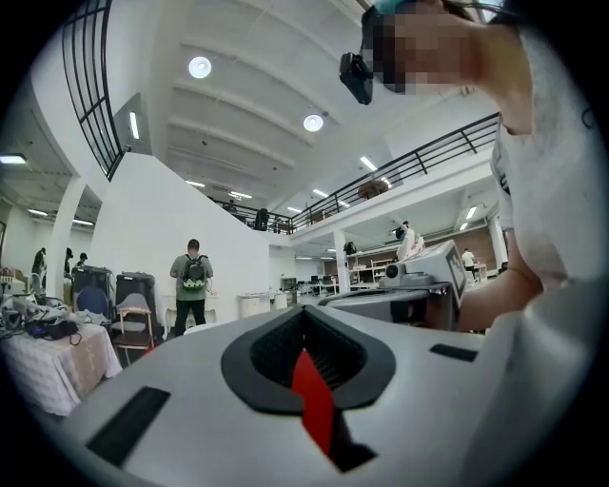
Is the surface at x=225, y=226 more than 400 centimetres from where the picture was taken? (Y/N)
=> N.
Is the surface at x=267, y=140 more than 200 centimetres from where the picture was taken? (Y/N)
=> Y.
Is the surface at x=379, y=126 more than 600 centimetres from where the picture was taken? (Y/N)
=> N.
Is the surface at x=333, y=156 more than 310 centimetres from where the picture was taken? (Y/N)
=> Y.
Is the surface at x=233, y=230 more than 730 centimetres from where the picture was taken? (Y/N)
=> N.
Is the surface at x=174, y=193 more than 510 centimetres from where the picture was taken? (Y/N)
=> N.
